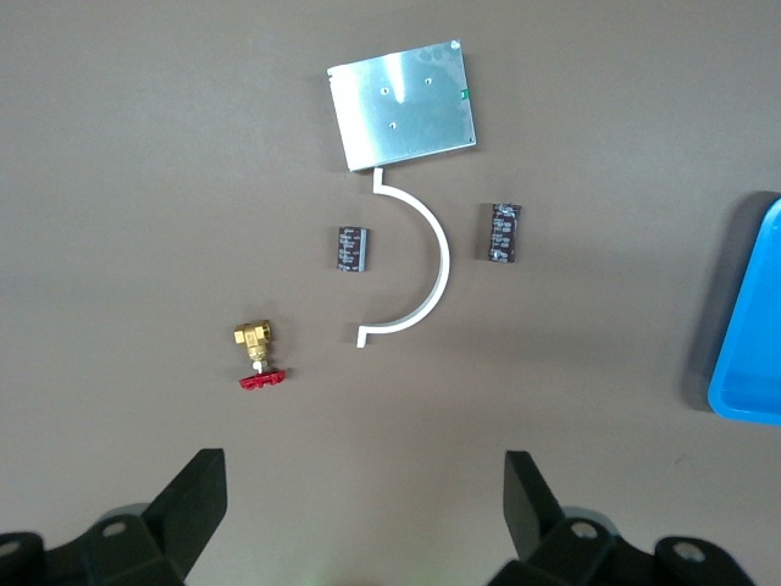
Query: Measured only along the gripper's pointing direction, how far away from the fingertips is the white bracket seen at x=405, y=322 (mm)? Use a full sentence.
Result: The approach-axis offset between the TCP and the white bracket seen at x=405, y=322 is 366 mm.
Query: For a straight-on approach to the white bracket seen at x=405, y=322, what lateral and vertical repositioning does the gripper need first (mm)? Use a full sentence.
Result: Lining the jaws up with the white bracket seen at x=405, y=322 requires a translation of 22 mm right and 3 mm up.
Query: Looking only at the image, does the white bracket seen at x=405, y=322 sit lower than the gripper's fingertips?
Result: No.
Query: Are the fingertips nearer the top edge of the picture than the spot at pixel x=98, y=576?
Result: Yes.
